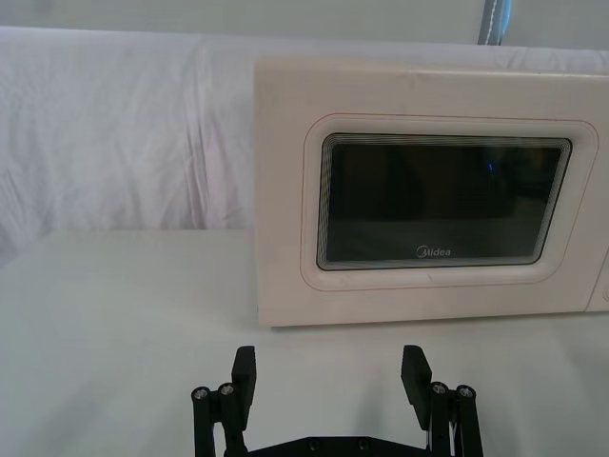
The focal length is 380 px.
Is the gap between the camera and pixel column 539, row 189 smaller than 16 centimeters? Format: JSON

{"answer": false}

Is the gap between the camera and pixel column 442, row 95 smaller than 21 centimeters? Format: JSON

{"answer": false}

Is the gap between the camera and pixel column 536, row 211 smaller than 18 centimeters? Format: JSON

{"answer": false}

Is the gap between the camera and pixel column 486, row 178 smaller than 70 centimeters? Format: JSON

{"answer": true}

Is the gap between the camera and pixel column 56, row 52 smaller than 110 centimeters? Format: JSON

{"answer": true}

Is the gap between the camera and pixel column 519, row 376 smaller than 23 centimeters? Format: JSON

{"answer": false}

